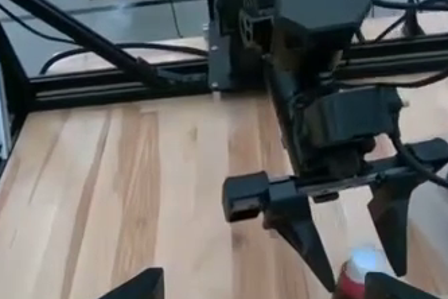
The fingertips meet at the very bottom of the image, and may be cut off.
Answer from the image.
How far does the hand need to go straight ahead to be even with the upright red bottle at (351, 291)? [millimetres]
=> 227mm
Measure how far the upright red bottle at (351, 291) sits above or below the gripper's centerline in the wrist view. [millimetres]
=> 136mm down
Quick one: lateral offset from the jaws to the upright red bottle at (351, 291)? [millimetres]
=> 98mm to the right
